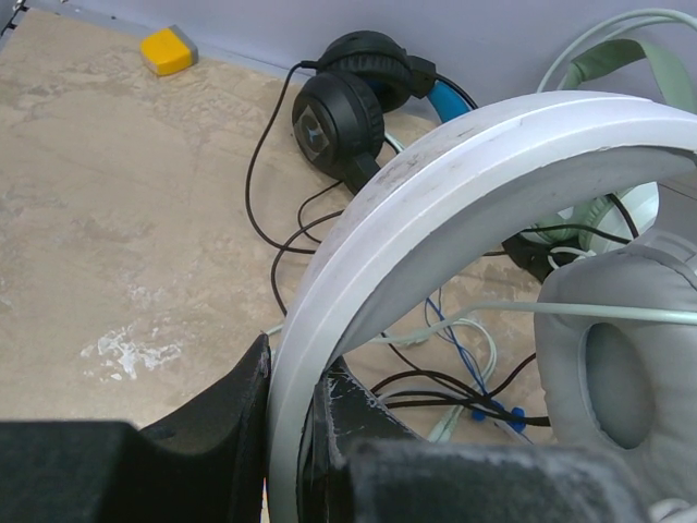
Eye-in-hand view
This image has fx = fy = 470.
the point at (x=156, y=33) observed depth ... 49.4 centimeters.
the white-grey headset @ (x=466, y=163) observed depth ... 9.8 centimeters.
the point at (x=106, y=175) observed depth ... 43.6 centimeters.
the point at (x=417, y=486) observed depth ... 3.2 centimeters.
